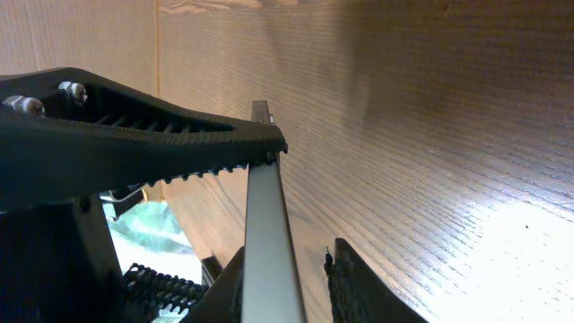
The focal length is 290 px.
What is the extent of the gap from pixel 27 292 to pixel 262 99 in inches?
9.72

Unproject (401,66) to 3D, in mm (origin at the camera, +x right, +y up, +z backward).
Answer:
(70, 56, -174)

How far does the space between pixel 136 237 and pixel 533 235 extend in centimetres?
91.7

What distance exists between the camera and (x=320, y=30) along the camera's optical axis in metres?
0.226

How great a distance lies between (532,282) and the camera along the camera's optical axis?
0.132 metres

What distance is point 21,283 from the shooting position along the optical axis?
90 millimetres

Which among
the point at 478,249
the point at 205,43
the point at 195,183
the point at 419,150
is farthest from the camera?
the point at 195,183

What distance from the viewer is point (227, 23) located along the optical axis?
35.6 centimetres

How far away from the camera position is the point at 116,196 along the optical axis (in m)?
0.148

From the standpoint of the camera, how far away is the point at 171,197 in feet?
2.216

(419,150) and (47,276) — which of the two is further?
(419,150)

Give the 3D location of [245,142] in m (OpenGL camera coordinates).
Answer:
(-0.010, 0.005, -0.078)

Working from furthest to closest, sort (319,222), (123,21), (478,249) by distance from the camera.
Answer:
(123,21), (319,222), (478,249)

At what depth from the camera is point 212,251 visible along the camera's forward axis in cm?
48.3

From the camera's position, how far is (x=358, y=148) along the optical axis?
0.681 ft

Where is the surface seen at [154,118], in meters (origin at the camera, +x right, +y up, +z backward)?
(-0.039, 0.012, -0.087)

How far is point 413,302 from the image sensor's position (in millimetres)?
182

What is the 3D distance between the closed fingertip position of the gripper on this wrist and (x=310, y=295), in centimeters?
20.0

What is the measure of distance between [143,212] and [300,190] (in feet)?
2.341

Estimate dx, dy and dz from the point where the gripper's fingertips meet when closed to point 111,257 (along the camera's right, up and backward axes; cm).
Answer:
(-7.8, -0.9, -3.6)

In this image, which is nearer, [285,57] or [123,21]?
[285,57]

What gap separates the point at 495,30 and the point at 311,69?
130mm

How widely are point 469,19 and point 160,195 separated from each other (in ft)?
2.497

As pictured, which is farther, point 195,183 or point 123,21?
point 123,21

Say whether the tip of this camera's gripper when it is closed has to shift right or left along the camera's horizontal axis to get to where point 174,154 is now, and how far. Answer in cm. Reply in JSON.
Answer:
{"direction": "left", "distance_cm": 2.5}

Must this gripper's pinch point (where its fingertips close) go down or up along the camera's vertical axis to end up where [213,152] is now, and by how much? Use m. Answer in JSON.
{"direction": "up", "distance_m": 0.037}

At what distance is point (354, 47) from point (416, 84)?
2.19 inches
